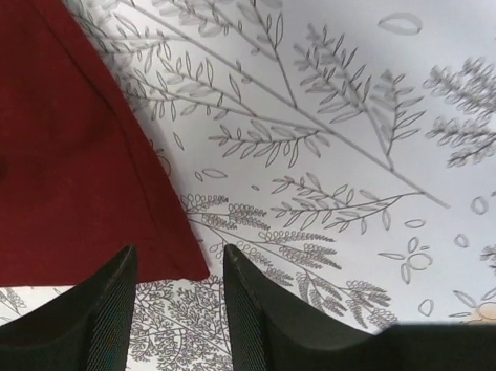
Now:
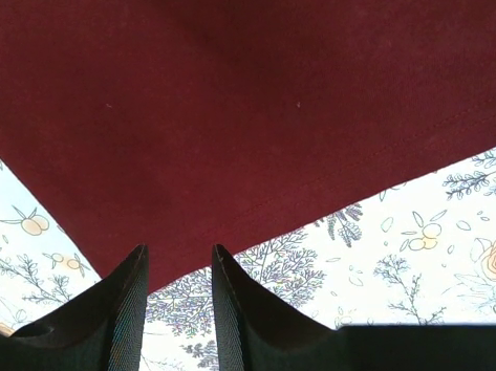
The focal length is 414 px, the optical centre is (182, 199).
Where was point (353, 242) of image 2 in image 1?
hidden
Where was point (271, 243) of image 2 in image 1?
hidden
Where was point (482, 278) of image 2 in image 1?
out of view
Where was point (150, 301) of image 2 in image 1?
out of view
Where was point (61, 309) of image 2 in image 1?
on the gripper
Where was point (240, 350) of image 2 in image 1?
on the gripper
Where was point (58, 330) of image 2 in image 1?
on the gripper
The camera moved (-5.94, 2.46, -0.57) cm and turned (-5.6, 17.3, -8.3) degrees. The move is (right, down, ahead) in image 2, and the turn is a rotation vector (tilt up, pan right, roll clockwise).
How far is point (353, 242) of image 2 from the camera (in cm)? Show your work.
In image 1: hidden, so can't triangulate
Depth by eye: about 20.4 cm
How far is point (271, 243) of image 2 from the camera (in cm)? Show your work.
In image 1: hidden, so can't triangulate
Depth by eye: about 20.7 cm
